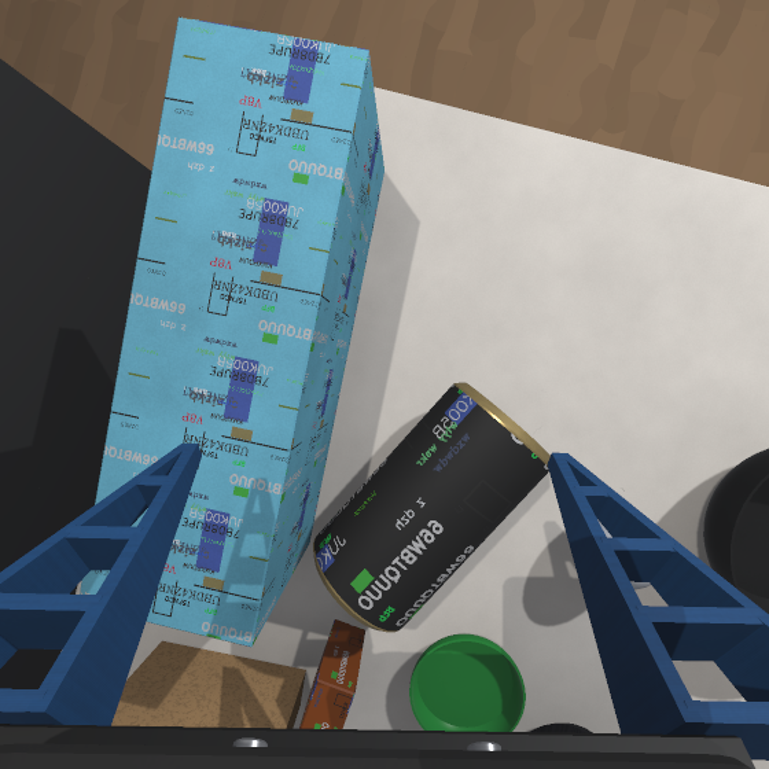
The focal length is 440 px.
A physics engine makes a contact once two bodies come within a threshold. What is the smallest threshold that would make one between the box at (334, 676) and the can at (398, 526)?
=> approx. 33 mm
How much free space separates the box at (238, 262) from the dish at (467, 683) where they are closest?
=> approx. 93 mm
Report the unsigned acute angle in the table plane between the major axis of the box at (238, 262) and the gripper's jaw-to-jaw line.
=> approx. 80°
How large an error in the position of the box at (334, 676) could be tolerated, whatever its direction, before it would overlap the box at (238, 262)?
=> approx. 50 mm
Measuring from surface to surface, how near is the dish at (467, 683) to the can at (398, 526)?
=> approx. 36 mm
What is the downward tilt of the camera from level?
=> approx. 86°
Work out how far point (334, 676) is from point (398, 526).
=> approx. 94 mm
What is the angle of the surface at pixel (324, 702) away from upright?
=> approx. 90°
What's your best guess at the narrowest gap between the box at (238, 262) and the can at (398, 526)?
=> approx. 7 mm
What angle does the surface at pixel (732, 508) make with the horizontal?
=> approx. 89°
